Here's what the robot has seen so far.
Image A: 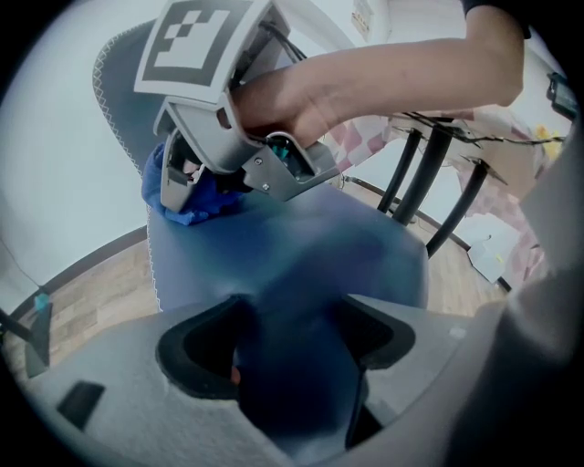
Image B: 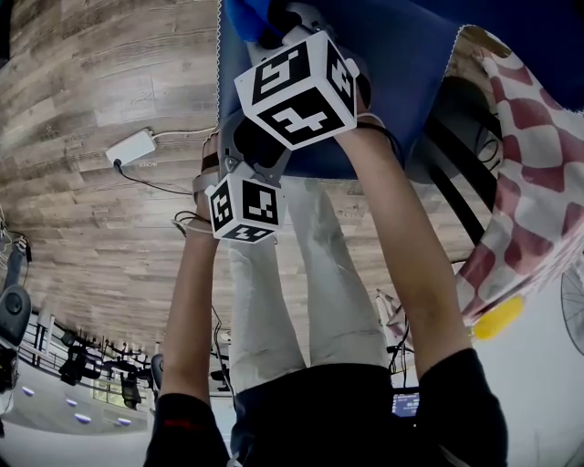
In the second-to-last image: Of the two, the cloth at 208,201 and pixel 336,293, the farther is the cloth at 208,201.
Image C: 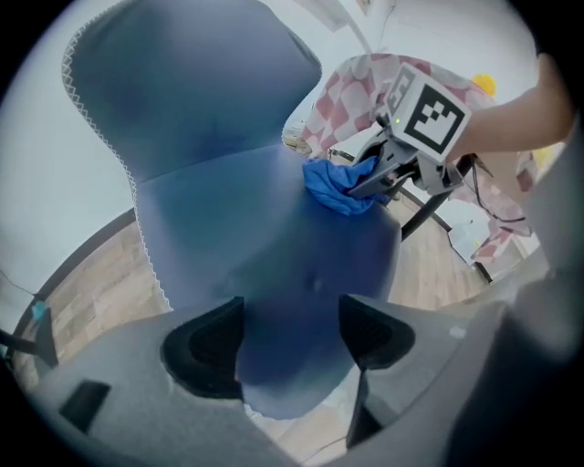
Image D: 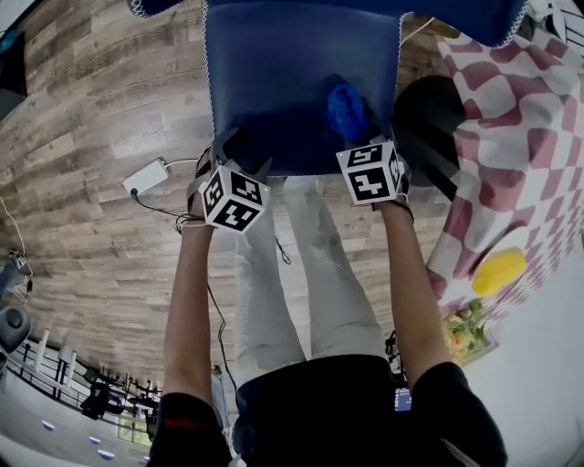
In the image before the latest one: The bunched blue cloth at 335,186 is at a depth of 193 millimeters.
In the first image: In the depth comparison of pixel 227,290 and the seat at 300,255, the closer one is pixel 227,290.
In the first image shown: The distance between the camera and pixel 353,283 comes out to 130 millimeters.
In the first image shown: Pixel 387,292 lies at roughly 124 millimeters from the camera.
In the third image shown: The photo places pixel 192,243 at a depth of 131 millimeters.
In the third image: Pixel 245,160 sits 259 millimeters from the camera.
